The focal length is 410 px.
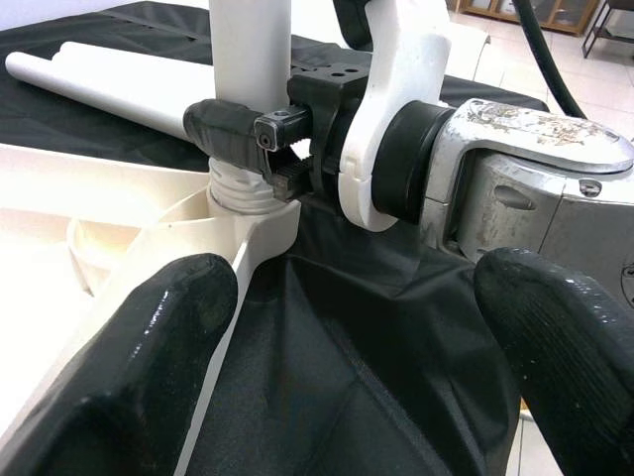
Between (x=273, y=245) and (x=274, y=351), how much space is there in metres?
0.056

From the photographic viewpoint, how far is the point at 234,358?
0.181 m

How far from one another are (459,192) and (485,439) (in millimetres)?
108

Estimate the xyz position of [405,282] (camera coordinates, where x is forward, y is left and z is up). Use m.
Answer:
(0.223, -0.048, -0.024)

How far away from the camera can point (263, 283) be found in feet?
0.700

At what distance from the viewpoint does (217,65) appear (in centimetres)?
16.1

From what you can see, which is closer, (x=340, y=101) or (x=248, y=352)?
(x=340, y=101)

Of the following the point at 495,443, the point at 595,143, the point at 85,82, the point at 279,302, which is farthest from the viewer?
the point at 85,82

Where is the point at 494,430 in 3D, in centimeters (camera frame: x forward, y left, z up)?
(16.2, -7.2, -8.0)

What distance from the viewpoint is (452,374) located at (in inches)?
7.11

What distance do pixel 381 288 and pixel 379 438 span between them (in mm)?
79

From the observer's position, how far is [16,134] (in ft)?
1.000

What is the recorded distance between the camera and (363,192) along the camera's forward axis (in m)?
0.130

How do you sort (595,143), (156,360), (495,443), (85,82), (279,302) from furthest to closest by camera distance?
(85,82) > (279,302) > (495,443) > (595,143) > (156,360)

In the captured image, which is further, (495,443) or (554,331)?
(495,443)

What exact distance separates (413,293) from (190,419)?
16.0 cm

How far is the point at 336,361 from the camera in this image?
0.186 m

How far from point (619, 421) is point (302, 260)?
0.172 m

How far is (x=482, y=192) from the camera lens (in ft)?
0.369

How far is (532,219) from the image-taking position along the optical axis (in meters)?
0.106

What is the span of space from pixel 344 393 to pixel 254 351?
45mm

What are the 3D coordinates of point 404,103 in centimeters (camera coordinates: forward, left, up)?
(12.8, -2.7, 4.4)

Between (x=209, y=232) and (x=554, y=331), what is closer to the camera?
(x=554, y=331)
